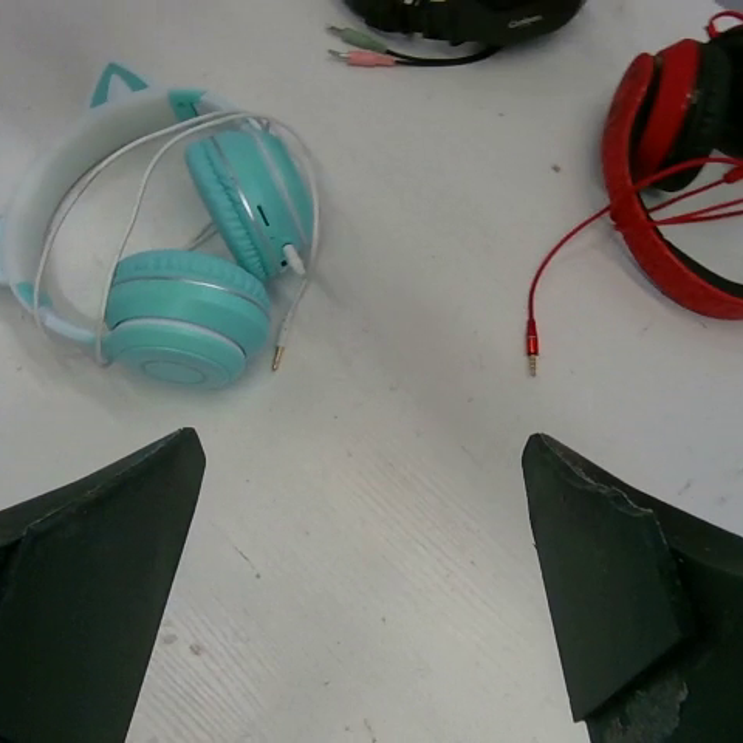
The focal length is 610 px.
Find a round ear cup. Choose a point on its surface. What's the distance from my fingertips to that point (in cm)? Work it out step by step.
Where the fingertips would meet: at (361, 448), depth: about 14.9 cm
Round ear cup: at (186, 313), depth: about 29.3 cm
Ahead = object depth - fingertip depth = 29.3 - 14.9 = 14.4 cm
Right of the fingertips: about -9.1 cm
Down from the fingertips: about -4.9 cm
Straight-line distance = sqrt(ahead^2 + right^2 + down^2) = sqrt(14.4^2 + (-9.1)^2 + (-4.9)^2) = 17.7 cm
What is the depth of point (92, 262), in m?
0.375
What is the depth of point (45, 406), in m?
0.349
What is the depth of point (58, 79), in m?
0.409
